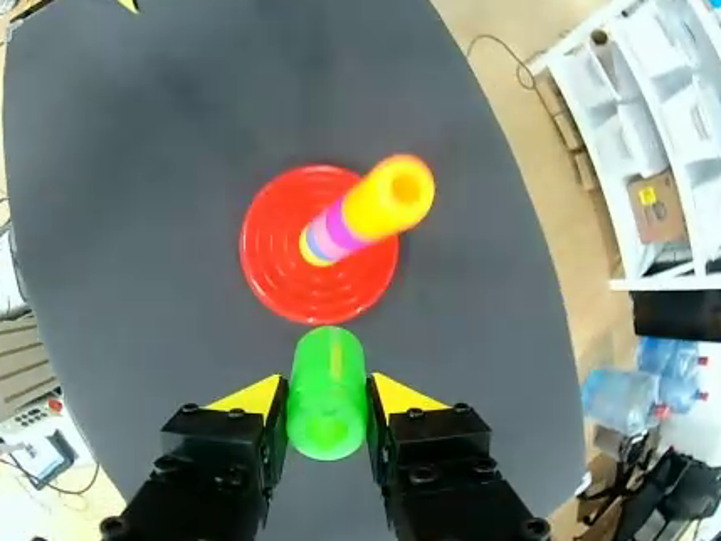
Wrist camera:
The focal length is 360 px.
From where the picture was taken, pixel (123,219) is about 337 mm away.
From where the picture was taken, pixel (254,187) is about 373 mm away.
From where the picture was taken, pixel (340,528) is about 378 mm away.
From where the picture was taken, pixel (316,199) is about 365 mm away.
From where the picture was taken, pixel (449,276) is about 423 mm away.
